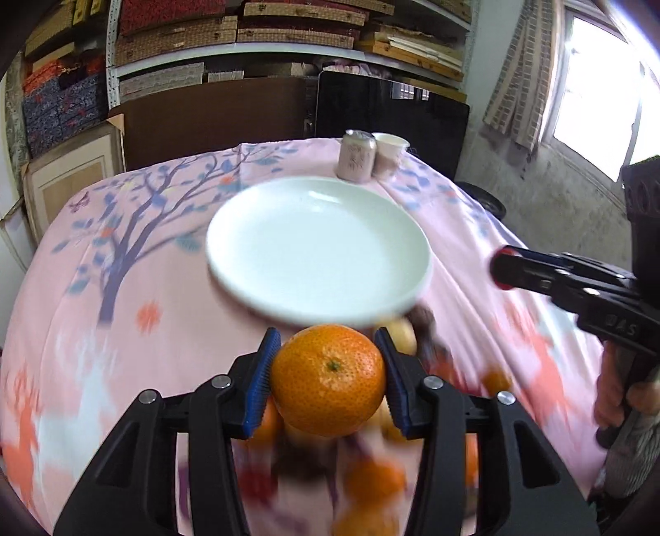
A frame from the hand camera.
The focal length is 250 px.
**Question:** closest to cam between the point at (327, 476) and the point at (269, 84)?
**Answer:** The point at (327, 476).

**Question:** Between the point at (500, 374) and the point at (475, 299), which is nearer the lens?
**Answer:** The point at (500, 374).

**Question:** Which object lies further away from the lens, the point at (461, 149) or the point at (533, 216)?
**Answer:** The point at (461, 149).

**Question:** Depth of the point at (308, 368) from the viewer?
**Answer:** About 0.079 metres.

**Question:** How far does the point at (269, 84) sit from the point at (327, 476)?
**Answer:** About 1.215 metres.

